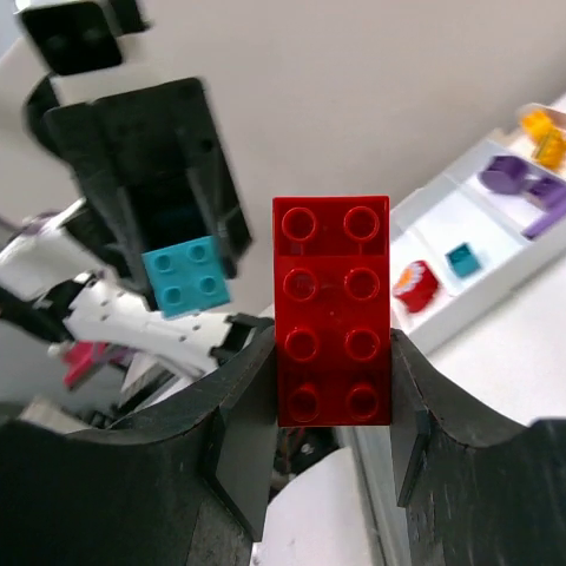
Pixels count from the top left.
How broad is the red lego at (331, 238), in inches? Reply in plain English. To grasp the red lego at (331, 238), the gripper must open about 1.2 inches.
